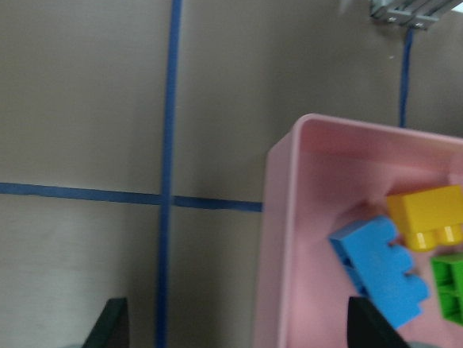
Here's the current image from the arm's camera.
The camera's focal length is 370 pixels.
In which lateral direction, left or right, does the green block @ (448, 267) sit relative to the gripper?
My answer: right.

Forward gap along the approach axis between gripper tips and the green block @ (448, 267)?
Approx. 20.2 cm.

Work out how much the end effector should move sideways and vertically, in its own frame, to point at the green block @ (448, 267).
Shift 22.3 cm right and 6.3 cm down.

